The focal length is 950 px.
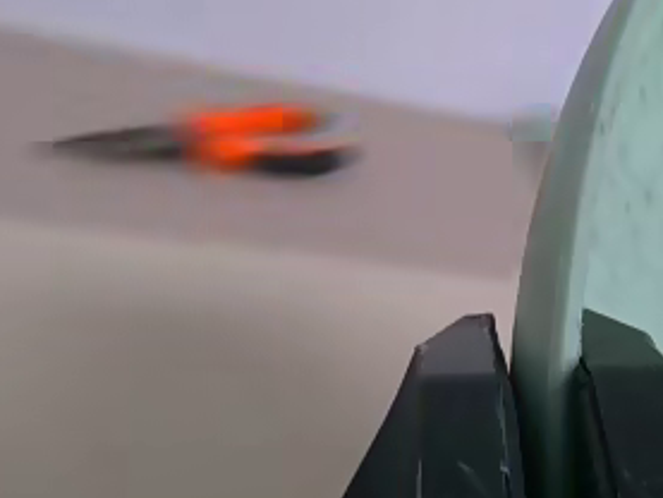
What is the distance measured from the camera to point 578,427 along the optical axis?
0.075 meters

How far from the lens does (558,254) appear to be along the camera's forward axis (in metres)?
0.084

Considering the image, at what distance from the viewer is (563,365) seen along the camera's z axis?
0.258 ft

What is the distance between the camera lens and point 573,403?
77mm

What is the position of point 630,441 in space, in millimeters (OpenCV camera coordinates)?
(23, 15, 69)

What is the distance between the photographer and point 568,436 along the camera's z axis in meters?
0.076

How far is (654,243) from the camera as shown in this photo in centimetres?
12.2

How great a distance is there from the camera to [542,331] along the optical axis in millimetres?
82

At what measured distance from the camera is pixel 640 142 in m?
0.124

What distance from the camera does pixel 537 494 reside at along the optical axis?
0.077 metres

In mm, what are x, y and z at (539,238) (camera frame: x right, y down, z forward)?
(20, -1, 89)

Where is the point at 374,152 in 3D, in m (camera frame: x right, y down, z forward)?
(0.027, -0.058, 0.565)
